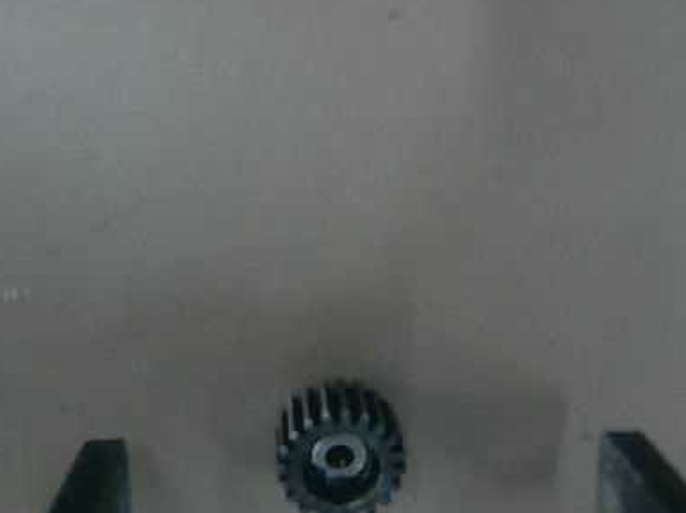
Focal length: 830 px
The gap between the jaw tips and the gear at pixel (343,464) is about 16 millimeters.
